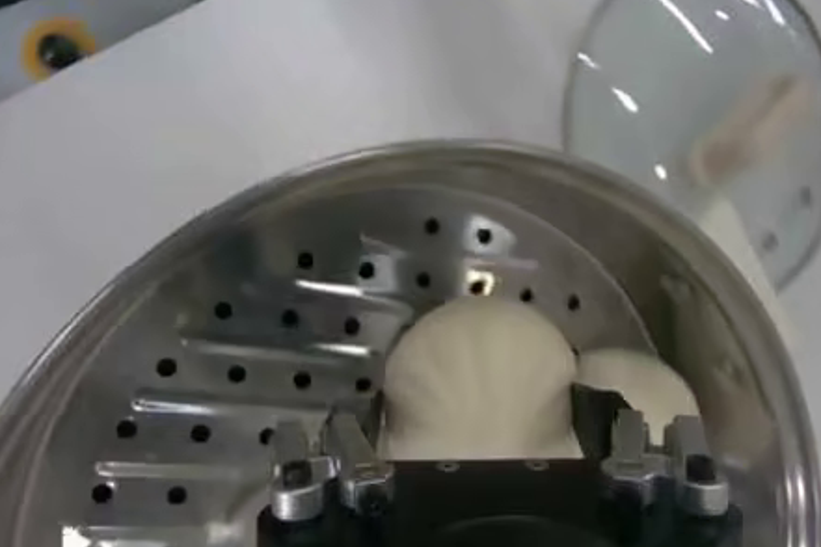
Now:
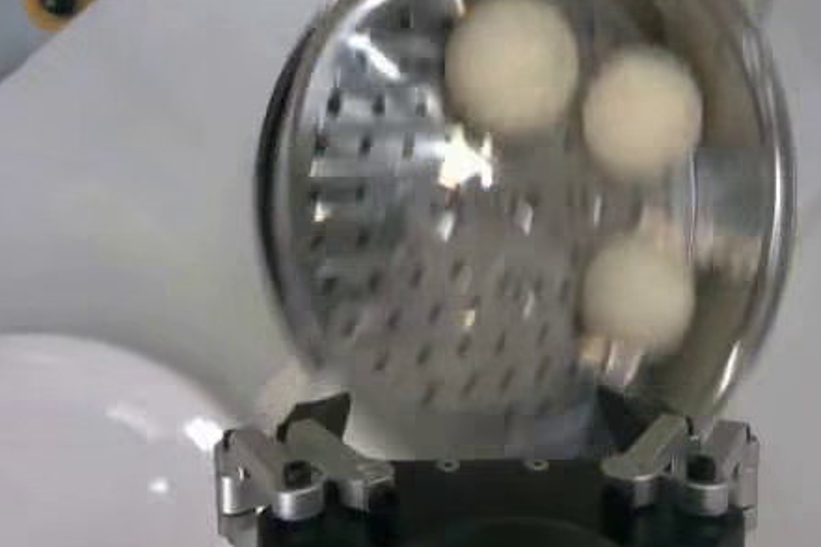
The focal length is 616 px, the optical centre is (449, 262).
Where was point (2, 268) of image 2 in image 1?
out of view
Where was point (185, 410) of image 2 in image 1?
out of view
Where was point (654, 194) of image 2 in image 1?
hidden
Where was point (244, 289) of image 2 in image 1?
hidden
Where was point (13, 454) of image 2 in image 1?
out of view
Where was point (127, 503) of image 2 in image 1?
out of view
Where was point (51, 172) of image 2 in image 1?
out of view
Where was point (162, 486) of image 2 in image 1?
out of view
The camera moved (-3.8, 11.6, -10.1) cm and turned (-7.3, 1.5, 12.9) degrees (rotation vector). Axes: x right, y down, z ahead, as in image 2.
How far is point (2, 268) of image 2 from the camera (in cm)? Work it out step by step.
Same point in image 1: out of view, so can't triangulate
Depth ≈ 38.8 cm
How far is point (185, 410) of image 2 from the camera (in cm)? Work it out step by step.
Same point in image 1: out of view, so can't triangulate
Depth ≈ 41.8 cm
